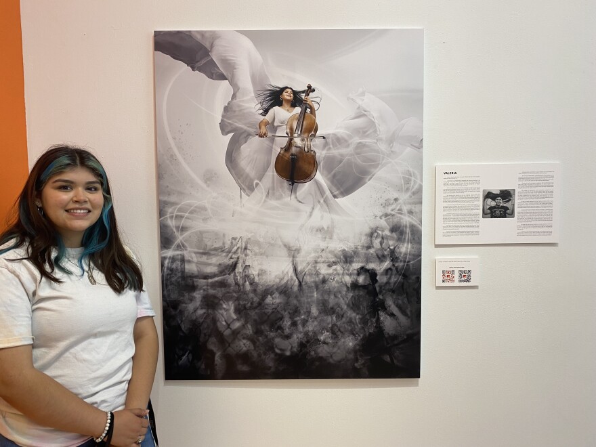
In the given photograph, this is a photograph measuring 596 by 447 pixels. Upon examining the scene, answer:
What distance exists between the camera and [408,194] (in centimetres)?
144

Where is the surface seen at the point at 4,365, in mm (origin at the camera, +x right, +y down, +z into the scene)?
(-797, 385, 972)

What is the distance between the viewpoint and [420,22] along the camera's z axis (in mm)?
1415

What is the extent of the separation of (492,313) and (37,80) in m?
2.07

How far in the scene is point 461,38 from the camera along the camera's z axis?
55.9 inches

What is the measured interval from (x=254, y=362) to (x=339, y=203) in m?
0.74

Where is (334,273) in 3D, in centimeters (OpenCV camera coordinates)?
(15, 21, 146)

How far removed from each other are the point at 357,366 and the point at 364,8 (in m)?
1.44

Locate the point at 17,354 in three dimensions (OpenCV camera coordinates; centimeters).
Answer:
(-76, 36, 98)

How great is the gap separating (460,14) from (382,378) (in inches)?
59.0

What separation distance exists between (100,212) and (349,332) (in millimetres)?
1029

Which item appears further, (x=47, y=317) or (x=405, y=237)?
(x=405, y=237)

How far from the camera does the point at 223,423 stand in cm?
150

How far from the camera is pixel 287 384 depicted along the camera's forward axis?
4.91ft

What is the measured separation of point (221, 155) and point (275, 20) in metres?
0.57

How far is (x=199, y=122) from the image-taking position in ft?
4.67

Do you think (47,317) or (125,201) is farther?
(125,201)

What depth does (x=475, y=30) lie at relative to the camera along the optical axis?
142 centimetres

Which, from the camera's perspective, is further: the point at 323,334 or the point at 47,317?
the point at 323,334

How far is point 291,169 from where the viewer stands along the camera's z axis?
1.43 m

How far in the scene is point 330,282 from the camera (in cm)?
146
